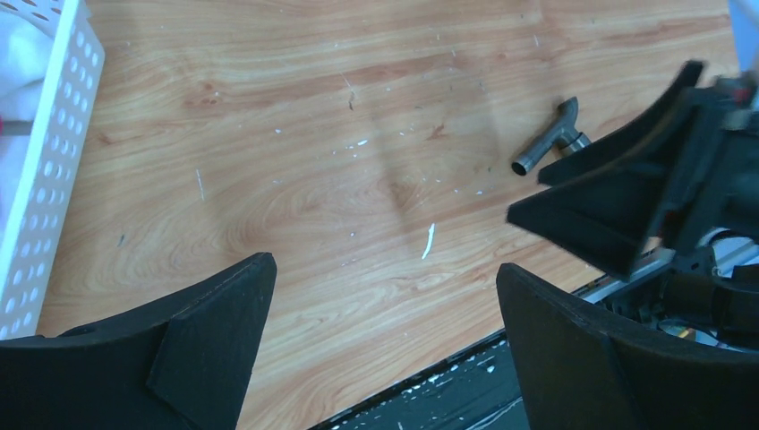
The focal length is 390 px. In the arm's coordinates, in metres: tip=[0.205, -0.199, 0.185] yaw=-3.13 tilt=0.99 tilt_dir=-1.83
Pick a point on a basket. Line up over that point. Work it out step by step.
Basket: at (74, 30)
Going straight down, the gripper lands at: (305, 253)
Error right in the image ~ -0.139 m
Error up in the image ~ 0.119 m
Image right, in the arm's axes = (cos(yaw), sin(yaw)) = (cos(-3.13), sin(-3.13)) = (-1.000, -0.012)
Image up, in the arm's axes = (-sin(yaw), cos(yaw)) = (0.012, -1.000)
Move = error right * image right + error up * image up = -0.139 * (-1.000, -0.012) + 0.119 * (0.012, -1.000) = (0.140, -0.117) m
New position = tip + move = (0.205, -0.199) + (0.140, -0.117) = (0.345, -0.316) m
Distance to move = sqrt(0.140**2 + (-0.117)**2) = 0.182 m
Lined up before moving (within 0.02 m)? 0.182 >= 0.02, so no
